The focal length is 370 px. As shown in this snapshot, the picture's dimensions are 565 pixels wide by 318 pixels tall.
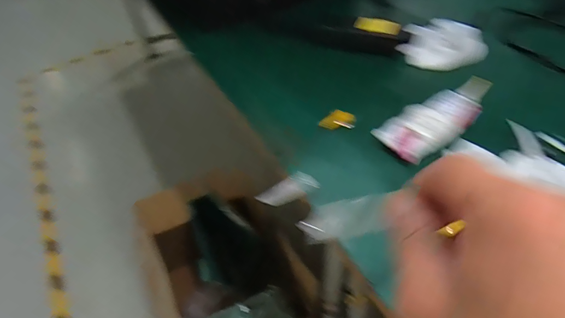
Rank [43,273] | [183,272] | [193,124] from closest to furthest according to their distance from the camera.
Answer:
1. [183,272]
2. [43,273]
3. [193,124]

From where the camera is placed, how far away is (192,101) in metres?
1.65

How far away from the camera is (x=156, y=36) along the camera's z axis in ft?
6.03

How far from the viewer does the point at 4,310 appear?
3.958 ft

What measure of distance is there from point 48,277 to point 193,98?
0.88m

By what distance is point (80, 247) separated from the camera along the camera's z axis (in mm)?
1333

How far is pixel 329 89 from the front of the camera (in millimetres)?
661

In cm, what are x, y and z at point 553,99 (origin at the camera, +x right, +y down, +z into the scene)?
(34.8, -7.7, 47.2)

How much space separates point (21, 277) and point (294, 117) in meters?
1.12

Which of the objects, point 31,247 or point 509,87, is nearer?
point 509,87

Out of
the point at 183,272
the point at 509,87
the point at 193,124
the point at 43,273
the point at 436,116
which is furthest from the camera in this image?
the point at 193,124

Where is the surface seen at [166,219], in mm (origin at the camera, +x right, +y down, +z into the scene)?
(-482, 254, 1530)

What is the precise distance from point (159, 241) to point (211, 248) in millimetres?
173

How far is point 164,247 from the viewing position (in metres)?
1.02

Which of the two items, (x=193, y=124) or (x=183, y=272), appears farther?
(x=193, y=124)

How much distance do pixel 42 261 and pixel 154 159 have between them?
0.59m

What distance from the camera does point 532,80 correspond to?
1.656 ft

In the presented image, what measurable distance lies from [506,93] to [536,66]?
0.08 meters

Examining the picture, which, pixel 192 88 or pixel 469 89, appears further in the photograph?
pixel 192 88

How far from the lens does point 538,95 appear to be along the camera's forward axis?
0.48 metres

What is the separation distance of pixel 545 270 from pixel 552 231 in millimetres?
12

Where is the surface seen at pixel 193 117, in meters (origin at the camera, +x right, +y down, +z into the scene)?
(-0.407, -0.190, 1.669)

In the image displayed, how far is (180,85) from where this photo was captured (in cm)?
160.8
